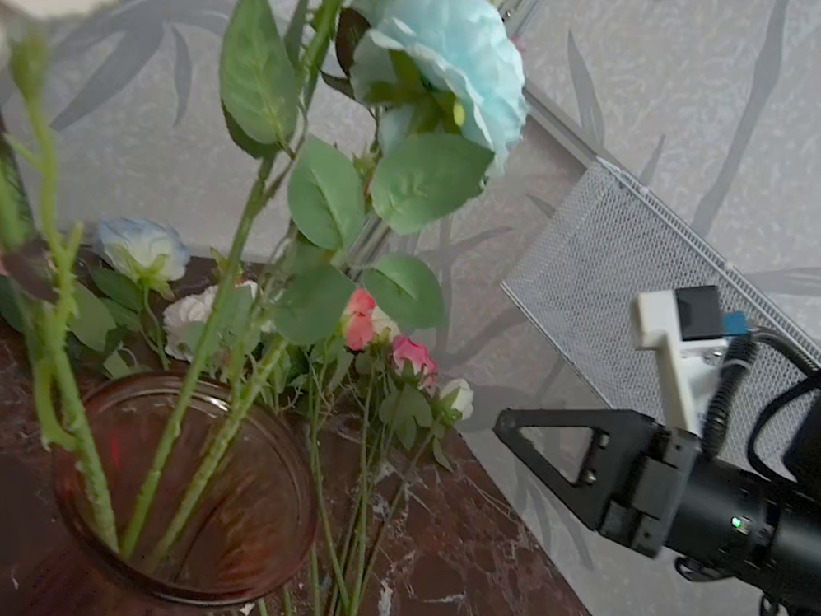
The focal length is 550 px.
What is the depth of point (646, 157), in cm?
70.0
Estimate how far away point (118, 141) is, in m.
0.57
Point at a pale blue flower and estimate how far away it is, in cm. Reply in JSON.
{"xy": [431, 22], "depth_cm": 20.8}
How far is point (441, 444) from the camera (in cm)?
74.0
